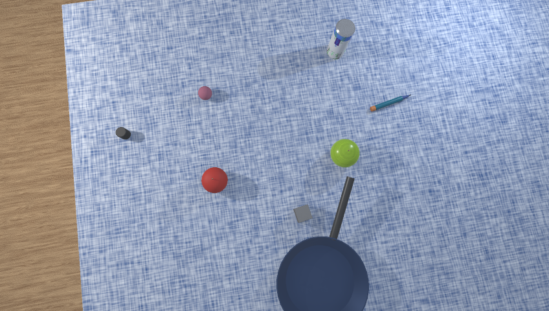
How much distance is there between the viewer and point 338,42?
0.879 metres

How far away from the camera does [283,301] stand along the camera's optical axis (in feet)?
2.681

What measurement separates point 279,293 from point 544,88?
39.59 inches

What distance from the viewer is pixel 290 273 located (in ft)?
2.817

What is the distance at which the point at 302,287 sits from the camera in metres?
0.853

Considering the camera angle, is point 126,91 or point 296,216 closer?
point 296,216

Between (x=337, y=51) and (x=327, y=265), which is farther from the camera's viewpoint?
(x=337, y=51)

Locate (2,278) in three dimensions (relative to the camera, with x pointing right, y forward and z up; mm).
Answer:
(-1407, 1640, -634)

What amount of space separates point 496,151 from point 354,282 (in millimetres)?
571

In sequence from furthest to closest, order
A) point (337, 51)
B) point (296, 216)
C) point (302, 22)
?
point (302, 22) → point (337, 51) → point (296, 216)

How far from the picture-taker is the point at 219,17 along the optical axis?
3.238ft

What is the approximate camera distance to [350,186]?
2.747ft

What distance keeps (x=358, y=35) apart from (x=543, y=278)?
87.1 centimetres

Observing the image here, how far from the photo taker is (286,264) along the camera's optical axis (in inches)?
33.36

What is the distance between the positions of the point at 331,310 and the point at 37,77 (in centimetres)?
200.4

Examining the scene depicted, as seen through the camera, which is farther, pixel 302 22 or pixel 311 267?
pixel 302 22

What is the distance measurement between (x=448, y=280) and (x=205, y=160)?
0.753m

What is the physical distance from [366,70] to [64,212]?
1.688 meters

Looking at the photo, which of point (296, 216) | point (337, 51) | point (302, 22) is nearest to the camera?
point (296, 216)

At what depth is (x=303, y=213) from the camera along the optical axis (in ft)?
2.798

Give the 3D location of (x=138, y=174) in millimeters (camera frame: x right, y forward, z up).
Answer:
(-383, 897, -54)

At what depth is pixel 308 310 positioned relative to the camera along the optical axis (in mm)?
844

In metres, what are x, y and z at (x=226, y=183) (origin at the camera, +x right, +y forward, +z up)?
(-0.130, 0.858, -0.074)
